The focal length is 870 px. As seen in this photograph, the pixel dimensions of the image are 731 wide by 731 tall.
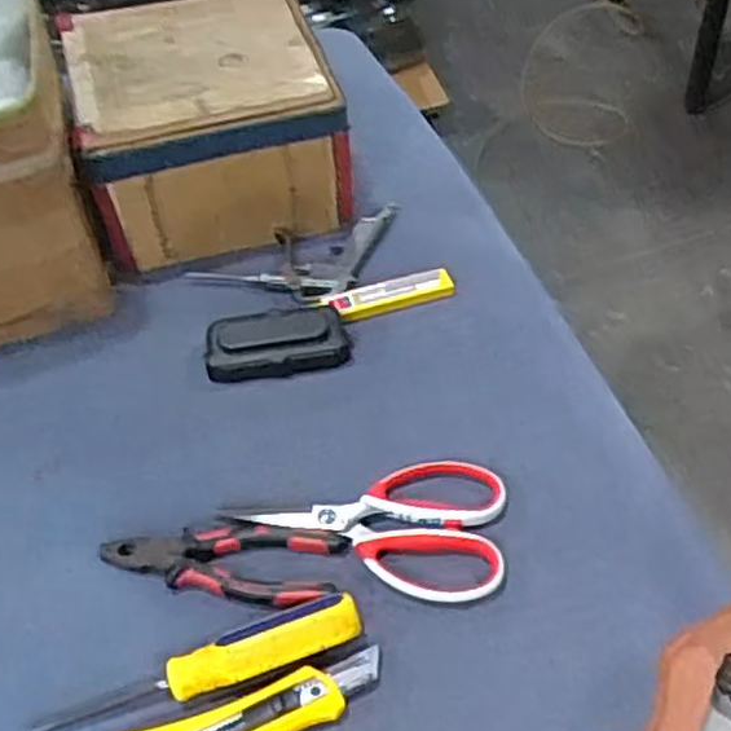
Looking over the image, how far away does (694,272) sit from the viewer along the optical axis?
1786 mm

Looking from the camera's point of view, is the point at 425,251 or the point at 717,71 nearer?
the point at 425,251

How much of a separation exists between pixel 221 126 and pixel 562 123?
202.7 centimetres

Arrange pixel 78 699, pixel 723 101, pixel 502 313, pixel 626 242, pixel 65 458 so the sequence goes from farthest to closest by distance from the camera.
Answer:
pixel 723 101, pixel 626 242, pixel 502 313, pixel 65 458, pixel 78 699

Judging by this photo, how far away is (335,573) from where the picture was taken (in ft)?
1.795

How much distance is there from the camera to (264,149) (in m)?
0.698

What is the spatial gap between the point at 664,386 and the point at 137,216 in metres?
1.179

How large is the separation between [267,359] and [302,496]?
0.121m

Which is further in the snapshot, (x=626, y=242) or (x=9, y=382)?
(x=626, y=242)

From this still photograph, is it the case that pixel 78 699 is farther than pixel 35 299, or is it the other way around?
pixel 35 299

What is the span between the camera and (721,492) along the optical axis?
1.462 meters

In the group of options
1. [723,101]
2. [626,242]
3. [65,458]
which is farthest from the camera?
[723,101]

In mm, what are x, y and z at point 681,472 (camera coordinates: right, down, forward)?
(542, 184, 1482)

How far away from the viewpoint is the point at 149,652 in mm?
525

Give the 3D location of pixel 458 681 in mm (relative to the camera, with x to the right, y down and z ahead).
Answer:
(54, 184, 505)

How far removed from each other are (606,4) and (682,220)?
0.699m

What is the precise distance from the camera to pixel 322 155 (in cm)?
72.7

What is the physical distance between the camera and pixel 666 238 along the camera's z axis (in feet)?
6.200

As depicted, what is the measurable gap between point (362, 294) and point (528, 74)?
180.7cm

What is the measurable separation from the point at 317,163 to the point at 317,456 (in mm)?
262

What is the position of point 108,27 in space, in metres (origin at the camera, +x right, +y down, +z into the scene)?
(-0.227, -0.297, 0.778)

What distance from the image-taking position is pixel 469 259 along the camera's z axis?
2.496 ft

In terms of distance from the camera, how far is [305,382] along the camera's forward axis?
0.661m
